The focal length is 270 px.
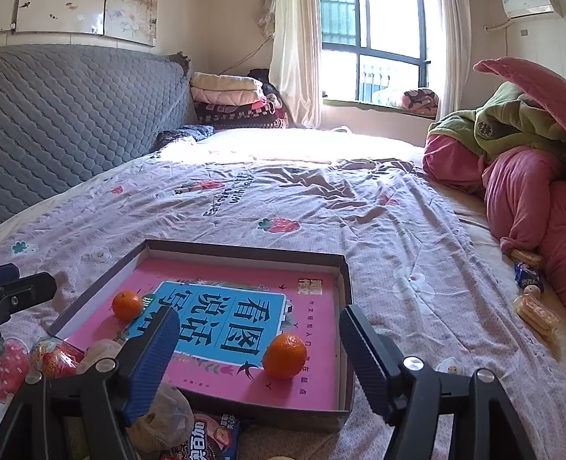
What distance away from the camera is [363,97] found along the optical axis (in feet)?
10.177

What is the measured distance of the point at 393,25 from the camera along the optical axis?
2559 mm

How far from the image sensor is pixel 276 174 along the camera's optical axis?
0.741m

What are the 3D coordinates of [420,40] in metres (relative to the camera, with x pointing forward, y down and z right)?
(2.567, -2.462, 1.837)

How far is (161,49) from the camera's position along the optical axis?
60.33 inches

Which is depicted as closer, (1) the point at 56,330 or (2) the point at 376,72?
(1) the point at 56,330

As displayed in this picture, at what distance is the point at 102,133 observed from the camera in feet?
2.842

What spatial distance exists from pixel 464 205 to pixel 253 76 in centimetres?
241.3

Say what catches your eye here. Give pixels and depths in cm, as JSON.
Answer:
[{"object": "shallow cardboard box", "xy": [346, 278], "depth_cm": 31.6}, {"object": "snack packet", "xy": [202, 455], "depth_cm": 12.8}, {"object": "pink book", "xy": [220, 282], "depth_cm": 34.0}]

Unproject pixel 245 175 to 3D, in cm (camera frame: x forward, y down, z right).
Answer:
(72.7, -14.8, -10.2)

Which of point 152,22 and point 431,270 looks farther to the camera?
point 152,22

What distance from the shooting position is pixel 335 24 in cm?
269.8

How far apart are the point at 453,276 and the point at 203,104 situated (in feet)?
6.226

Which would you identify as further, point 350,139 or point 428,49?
point 428,49

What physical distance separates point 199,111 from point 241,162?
122.6cm

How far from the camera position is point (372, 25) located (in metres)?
2.623

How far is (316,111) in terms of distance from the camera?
8.126ft

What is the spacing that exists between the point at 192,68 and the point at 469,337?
2.090 m
